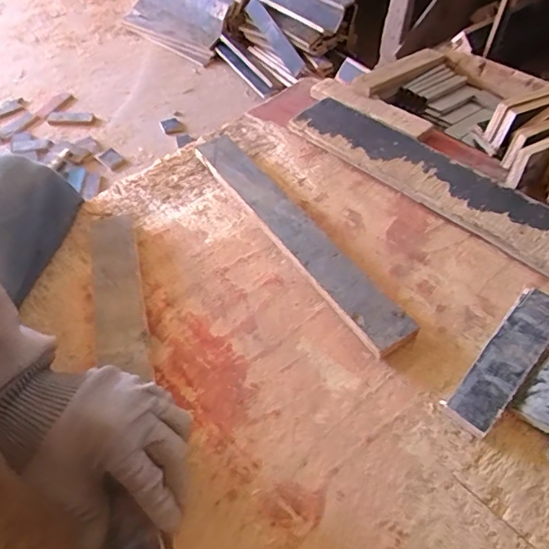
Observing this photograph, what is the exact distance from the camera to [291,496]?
15.24 inches

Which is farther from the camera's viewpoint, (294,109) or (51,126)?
(51,126)

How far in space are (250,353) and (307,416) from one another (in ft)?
0.272

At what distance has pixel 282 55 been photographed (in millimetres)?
1766

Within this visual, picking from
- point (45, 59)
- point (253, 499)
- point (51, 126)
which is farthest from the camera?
point (45, 59)

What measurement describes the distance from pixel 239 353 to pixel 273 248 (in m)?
0.135

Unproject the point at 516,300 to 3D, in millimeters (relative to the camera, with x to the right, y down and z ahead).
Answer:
(236, 25, 483)

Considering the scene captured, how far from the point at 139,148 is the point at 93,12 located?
0.973 m

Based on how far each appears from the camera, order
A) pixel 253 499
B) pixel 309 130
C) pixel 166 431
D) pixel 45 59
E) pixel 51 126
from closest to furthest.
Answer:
pixel 166 431
pixel 253 499
pixel 309 130
pixel 51 126
pixel 45 59

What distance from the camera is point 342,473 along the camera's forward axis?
0.397 meters

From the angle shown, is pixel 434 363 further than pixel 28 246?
No

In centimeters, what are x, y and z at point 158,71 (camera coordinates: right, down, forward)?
(-44.8, -78.4, 187.3)

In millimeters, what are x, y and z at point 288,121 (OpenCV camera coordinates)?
(20, -219, 698)

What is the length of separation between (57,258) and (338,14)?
4.719 feet

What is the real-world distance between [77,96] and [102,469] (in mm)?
1824

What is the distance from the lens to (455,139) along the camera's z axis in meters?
0.669

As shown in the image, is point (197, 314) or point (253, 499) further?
point (197, 314)

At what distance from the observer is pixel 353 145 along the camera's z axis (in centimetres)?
64.5

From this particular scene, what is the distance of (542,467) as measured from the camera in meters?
0.394

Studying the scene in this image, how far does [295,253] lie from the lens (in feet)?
1.729

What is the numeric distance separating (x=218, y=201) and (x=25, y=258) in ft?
0.747

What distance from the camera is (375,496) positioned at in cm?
38.5

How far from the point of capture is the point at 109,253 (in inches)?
20.84
